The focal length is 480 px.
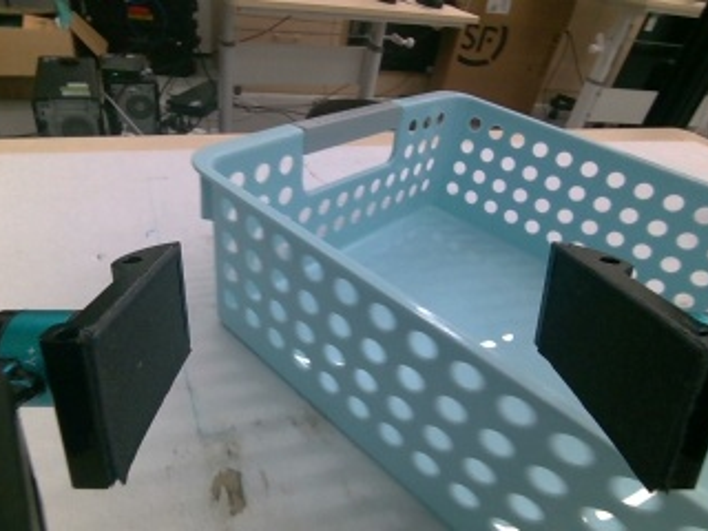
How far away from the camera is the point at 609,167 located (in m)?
0.284

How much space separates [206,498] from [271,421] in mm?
39

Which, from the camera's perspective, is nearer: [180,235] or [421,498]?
[421,498]

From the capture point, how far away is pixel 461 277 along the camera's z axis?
298 mm

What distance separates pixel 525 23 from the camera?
2.393 metres

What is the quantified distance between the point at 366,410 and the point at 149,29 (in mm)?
2689

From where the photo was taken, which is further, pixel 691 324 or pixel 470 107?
pixel 470 107

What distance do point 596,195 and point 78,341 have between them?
297 millimetres

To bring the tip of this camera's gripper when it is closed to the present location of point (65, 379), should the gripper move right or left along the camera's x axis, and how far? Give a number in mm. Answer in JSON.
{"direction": "left", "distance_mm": 42}

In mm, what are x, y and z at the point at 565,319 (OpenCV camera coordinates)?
(41, 11, 97)

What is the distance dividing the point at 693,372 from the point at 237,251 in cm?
16.1

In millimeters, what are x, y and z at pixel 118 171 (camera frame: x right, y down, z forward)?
(-169, -67, 332)

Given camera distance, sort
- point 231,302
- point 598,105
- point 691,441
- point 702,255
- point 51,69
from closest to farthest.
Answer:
point 691,441 → point 231,302 → point 702,255 → point 51,69 → point 598,105

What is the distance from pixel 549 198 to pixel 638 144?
363 millimetres

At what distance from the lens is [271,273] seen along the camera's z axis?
187 mm

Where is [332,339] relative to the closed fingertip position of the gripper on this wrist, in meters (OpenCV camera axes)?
(-0.010, 0.020, 0.065)

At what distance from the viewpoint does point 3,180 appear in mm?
299

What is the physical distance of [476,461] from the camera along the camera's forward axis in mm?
154

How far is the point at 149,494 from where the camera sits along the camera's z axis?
16.4 cm

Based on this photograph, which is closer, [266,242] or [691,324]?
[691,324]

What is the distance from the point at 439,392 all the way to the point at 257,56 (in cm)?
184.4

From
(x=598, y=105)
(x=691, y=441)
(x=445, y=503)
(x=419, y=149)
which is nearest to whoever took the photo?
(x=691, y=441)

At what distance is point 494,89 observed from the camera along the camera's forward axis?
258.1 cm

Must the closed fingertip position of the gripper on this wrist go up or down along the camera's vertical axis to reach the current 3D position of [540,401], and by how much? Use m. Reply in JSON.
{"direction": "down", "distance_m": 0.024}

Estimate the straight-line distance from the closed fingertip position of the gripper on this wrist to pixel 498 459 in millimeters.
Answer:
72

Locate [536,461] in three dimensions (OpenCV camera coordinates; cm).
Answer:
(4.7, 5.1, 12.7)

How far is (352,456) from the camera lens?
0.189 m
